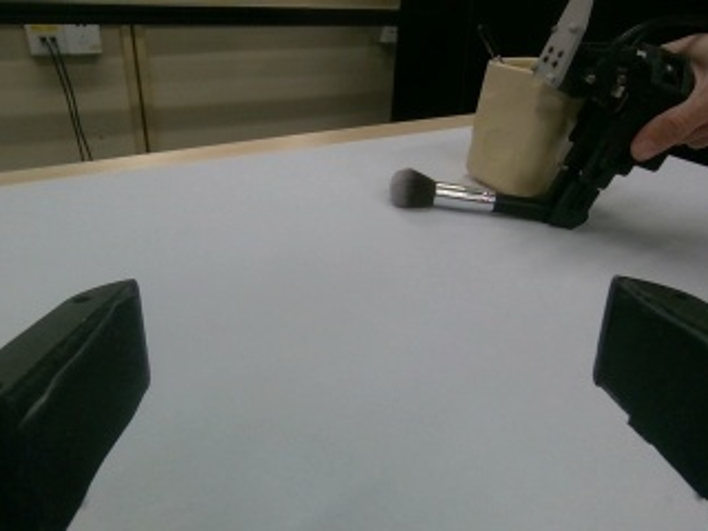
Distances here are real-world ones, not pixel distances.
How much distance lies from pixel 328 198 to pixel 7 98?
1229mm

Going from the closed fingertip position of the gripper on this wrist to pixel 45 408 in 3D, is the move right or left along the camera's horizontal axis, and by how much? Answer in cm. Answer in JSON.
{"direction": "left", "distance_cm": 4.2}

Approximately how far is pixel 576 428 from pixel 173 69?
151.2 centimetres

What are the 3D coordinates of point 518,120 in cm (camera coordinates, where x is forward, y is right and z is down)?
(41.5, 13.9, -12.3)

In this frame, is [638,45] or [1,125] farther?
[1,125]

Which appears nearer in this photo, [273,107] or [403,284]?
[403,284]

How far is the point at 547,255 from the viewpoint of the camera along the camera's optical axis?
0.368m

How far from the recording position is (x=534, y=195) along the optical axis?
444 mm

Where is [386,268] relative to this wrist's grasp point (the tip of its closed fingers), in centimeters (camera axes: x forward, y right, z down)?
(21.5, 1.9, -0.5)

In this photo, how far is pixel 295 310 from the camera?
0.920ft

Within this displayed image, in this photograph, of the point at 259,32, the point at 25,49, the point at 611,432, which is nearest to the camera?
the point at 611,432

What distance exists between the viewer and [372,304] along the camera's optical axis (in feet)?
0.964

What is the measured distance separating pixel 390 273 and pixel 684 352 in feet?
0.820

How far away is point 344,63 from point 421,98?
416mm

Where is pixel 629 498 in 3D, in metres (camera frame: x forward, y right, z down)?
(0.201, 0.111, 0.095)

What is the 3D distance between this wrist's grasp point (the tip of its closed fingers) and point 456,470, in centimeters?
12.4

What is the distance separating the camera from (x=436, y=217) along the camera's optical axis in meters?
0.403

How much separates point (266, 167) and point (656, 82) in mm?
314

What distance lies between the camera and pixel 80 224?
0.337m

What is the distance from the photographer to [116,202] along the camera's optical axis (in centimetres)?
37.2

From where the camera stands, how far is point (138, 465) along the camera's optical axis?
0.610 ft

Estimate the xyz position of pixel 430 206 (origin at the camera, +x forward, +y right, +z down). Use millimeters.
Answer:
(421, 65, -51)

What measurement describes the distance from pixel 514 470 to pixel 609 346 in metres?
0.135

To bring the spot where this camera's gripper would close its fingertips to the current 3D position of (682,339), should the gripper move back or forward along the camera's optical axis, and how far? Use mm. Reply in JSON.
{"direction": "back", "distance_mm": 38}

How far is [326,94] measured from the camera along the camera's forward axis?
1.765m

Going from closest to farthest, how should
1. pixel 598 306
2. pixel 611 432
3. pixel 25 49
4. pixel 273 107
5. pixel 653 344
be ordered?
pixel 653 344 < pixel 611 432 < pixel 598 306 < pixel 25 49 < pixel 273 107

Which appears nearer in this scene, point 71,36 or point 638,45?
point 638,45
